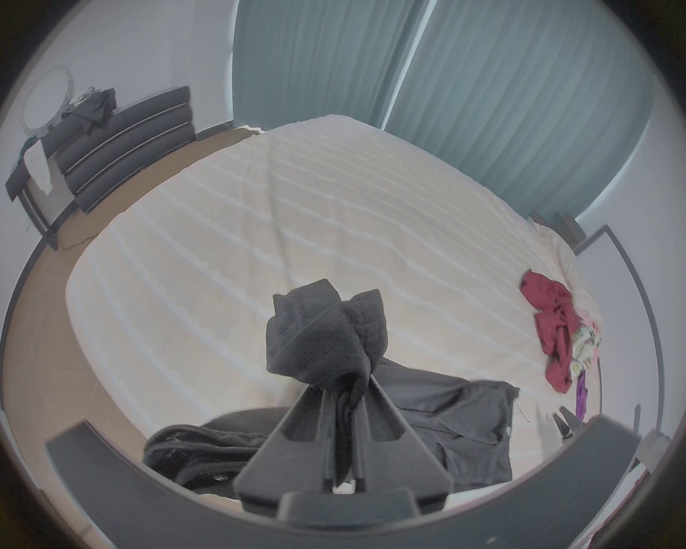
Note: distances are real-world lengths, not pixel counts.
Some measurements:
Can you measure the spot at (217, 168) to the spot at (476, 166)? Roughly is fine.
160 cm

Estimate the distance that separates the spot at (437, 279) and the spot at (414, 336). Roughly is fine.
15 cm

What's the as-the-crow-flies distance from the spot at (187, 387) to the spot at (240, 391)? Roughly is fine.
7 cm

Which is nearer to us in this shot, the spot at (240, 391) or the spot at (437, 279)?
The spot at (240, 391)

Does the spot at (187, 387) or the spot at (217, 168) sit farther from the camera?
The spot at (217, 168)

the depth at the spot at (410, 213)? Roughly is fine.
48 cm

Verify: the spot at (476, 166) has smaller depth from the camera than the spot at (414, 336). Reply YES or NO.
NO

